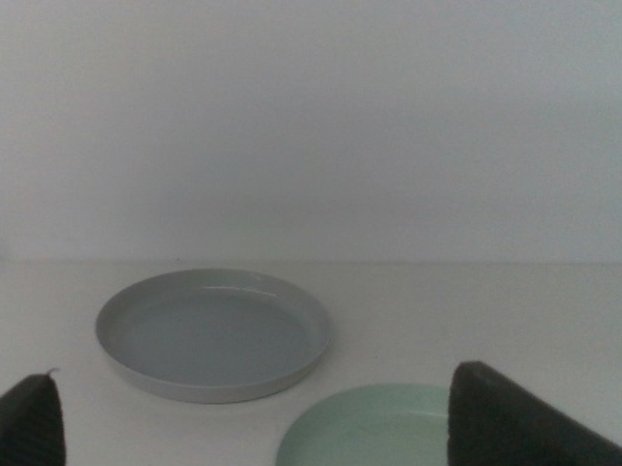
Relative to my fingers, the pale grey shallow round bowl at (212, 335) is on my left.
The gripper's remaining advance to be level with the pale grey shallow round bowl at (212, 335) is 37cm.
